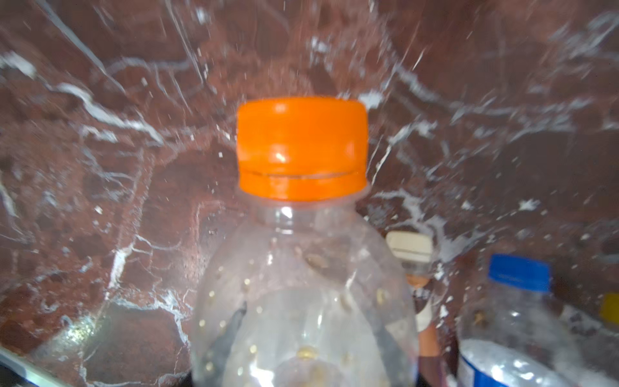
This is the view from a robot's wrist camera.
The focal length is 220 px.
1. Any idea how wide the blue cap at (519, 272) is, in centimeters?
roughly 2.0 centimetres
2. How far away from the viewer does the blue cap at (519, 272) sit, in centimeters?
roughly 14.5 centimetres
3. What's the camera depth reading for the bottle at (519, 350), in centimeters?
roughly 13.8 centimetres
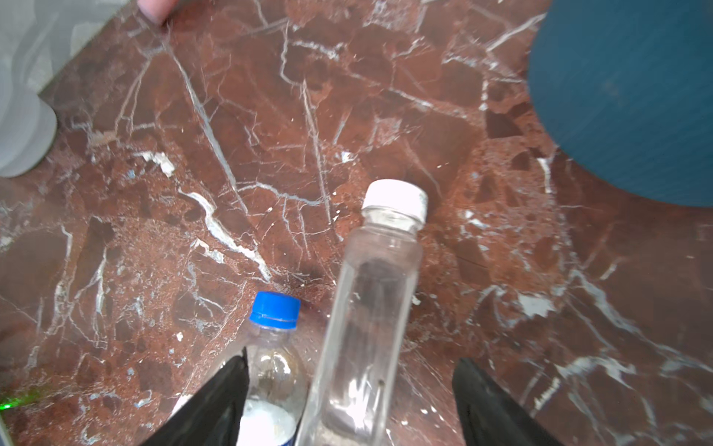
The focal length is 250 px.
4. How far away from the viewer does the blue cap at (276, 309) sit, in centimeters?
roughly 15.5 centimetres
5. What's the camera depth reading for the tall bottle at (355, 374), in centimeters?
roughly 11.7 centimetres
